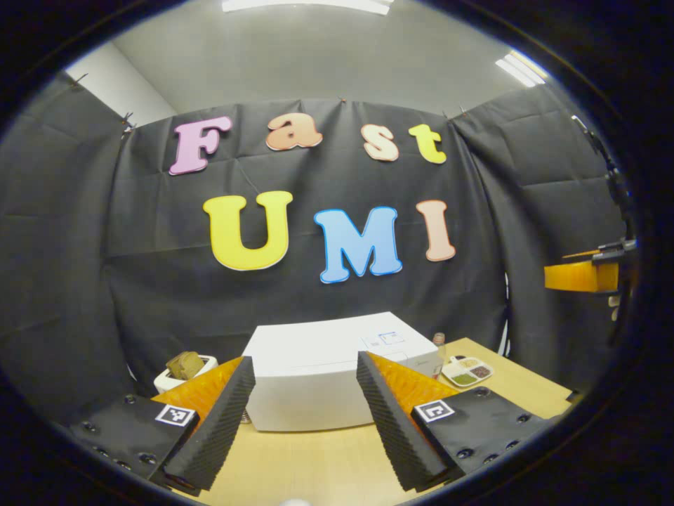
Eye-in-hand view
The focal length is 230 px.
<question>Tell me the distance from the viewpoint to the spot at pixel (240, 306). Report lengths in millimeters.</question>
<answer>Roughly 753 mm</answer>
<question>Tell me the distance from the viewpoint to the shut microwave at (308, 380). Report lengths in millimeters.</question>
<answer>Roughly 373 mm</answer>
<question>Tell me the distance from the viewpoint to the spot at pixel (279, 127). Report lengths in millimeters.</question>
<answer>Roughly 896 mm</answer>
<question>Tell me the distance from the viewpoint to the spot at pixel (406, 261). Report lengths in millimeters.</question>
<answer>Roughly 955 mm</answer>
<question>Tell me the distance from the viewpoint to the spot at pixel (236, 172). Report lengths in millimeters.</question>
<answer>Roughly 812 mm</answer>
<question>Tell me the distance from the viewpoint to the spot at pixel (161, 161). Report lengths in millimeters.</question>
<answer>Roughly 706 mm</answer>
